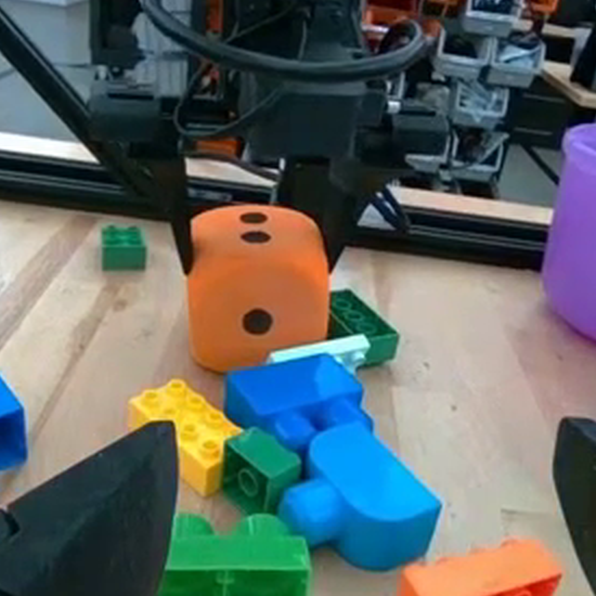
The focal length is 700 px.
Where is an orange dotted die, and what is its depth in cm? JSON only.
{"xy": [261, 276], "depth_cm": 38.7}
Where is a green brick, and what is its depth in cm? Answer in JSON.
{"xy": [237, 579], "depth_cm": 25.9}
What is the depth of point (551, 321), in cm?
53.7
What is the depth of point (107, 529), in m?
0.08
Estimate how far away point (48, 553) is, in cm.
6.4
